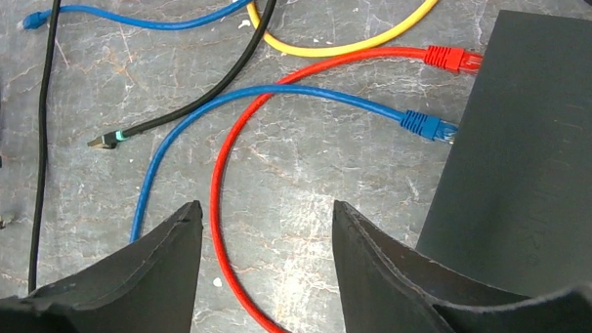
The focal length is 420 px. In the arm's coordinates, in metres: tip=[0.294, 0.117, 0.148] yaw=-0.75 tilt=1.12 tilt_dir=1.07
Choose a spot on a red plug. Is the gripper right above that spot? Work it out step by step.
Red plug: pixel (449, 58)
Where the gripper would land: (367, 221)
Gap right in the image ~ 0.058 m
Gap up in the image ~ 0.096 m
Image right, in the arm's axes = (cos(yaw), sin(yaw)) = (cos(-0.75), sin(-0.75)) = (0.732, -0.682)
Image up, in the arm's axes = (-sin(yaw), cos(yaw)) = (0.682, 0.732)
Move = gap right * image right + gap up * image up = 0.058 * (0.732, -0.682) + 0.096 * (0.682, 0.732) = (0.108, 0.031) m
Goal = tip + move = (0.294, 0.117) + (0.108, 0.031) = (0.402, 0.148) m
Distance to move = sqrt(0.108**2 + 0.031**2) = 0.112 m
Lined up (within 0.02 m)? 0.112 >= 0.02, so no
